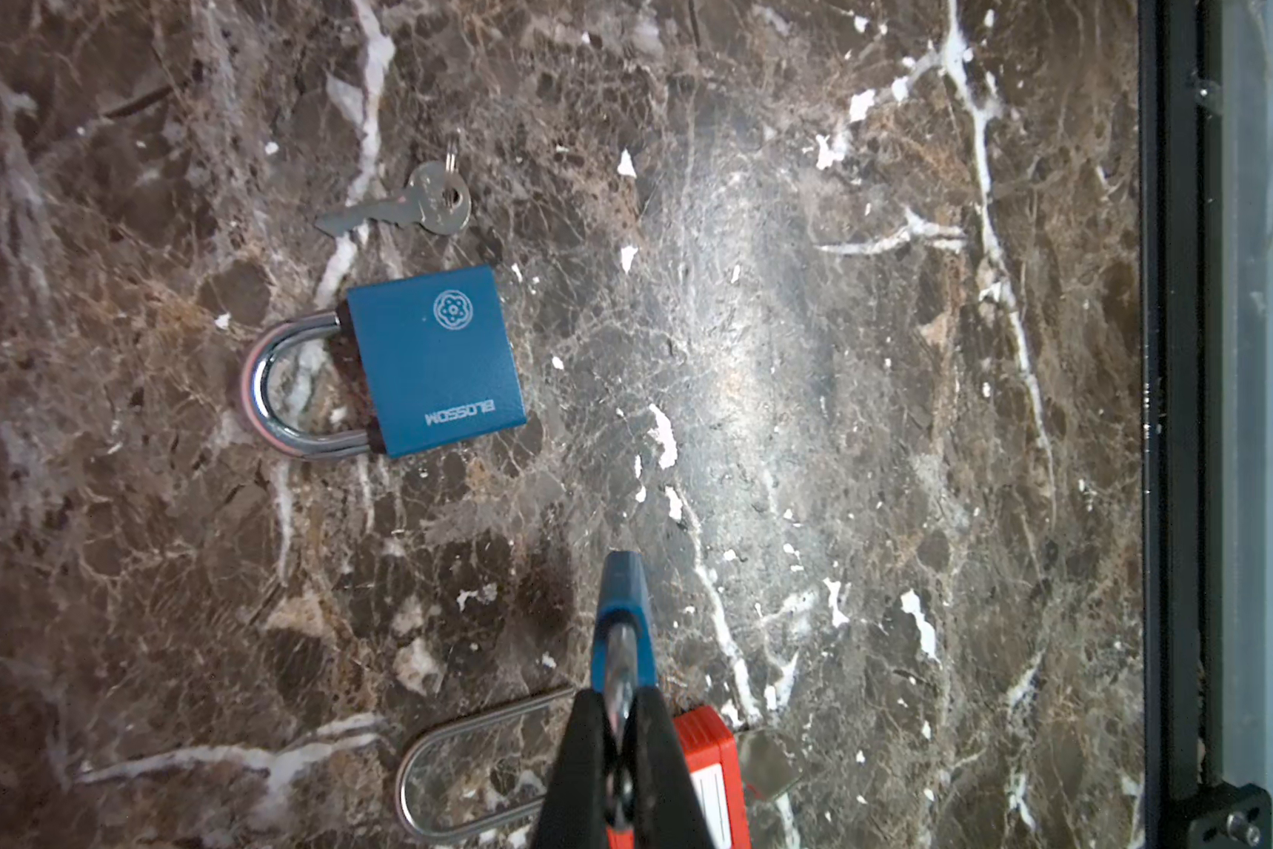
Question: Let me check the distance from the small key @ (x=436, y=205) to the lock @ (x=426, y=328). Report lengths in cm.
Answer: 3.9 centimeters

Question: Quick question, how long is the lock (cm)?
Answer: 7.0 centimeters

